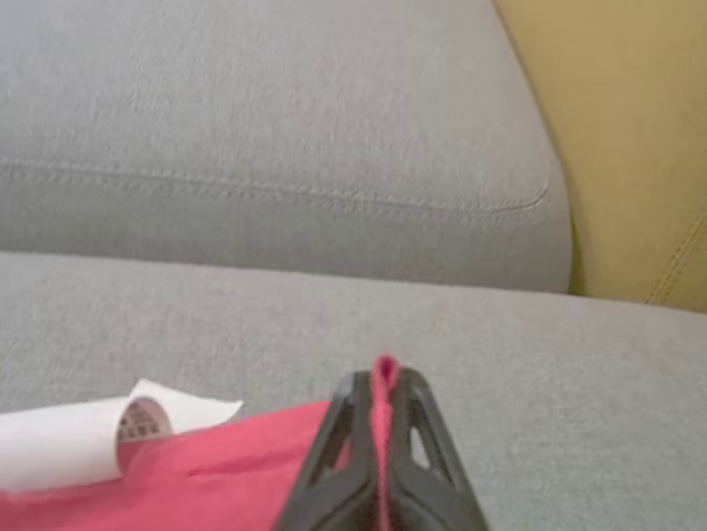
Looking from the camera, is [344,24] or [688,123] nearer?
[688,123]

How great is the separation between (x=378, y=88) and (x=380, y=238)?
118 mm

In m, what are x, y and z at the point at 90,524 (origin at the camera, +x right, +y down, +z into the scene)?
(-0.068, 0.066, 0.156)

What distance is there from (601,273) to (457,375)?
24.6 cm

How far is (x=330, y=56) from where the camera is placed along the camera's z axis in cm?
45.8

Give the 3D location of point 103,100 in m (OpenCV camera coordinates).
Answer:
(-0.150, -0.098, 0.394)

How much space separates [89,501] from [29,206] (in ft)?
0.84

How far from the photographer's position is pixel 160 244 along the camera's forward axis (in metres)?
0.37

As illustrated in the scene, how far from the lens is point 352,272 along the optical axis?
38.2 centimetres

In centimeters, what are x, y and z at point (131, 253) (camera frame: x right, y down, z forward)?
(-13.0, -0.6, 37.3)

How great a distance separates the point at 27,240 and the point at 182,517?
26.8 centimetres

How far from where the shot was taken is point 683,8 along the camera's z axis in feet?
1.20

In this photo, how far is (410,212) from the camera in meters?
0.38

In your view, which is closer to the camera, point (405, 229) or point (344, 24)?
point (405, 229)

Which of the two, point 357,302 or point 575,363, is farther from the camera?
point 357,302

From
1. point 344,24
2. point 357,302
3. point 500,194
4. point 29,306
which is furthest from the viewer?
point 344,24

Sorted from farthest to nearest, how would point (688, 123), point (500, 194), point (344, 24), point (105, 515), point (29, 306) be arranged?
point (344, 24) > point (500, 194) > point (688, 123) > point (29, 306) > point (105, 515)

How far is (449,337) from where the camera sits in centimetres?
24.4

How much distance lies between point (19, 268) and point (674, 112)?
13.75 inches

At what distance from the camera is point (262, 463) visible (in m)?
0.17

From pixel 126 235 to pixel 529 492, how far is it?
0.28 m

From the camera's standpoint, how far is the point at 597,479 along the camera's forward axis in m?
0.19

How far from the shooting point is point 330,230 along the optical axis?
1.239ft
